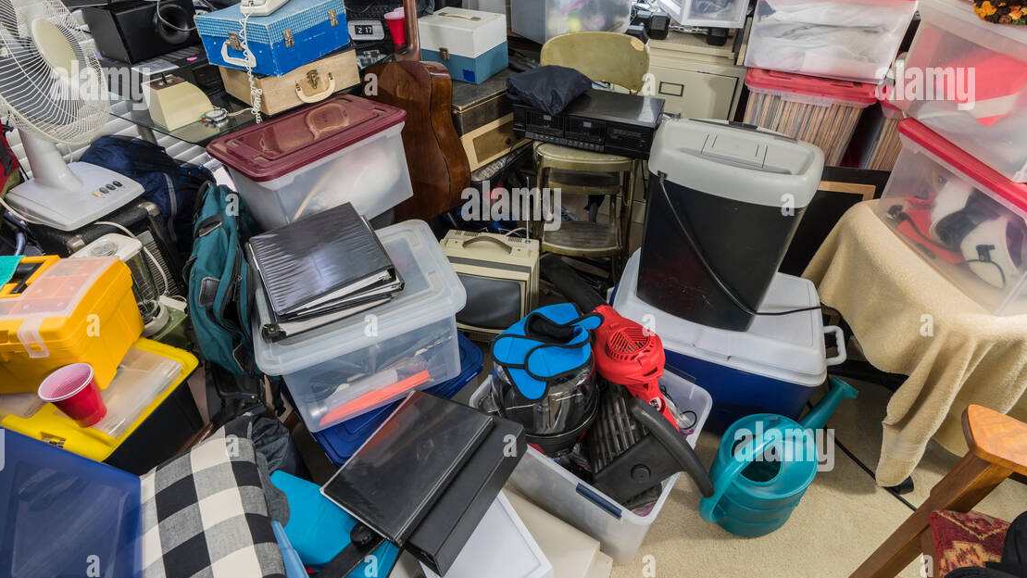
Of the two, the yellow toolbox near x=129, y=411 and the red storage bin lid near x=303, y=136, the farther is the red storage bin lid.
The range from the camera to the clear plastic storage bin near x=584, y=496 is 1.29 m.
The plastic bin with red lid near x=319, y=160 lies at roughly 1.47 m from the camera.
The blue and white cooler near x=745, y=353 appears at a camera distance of 1.42 m.
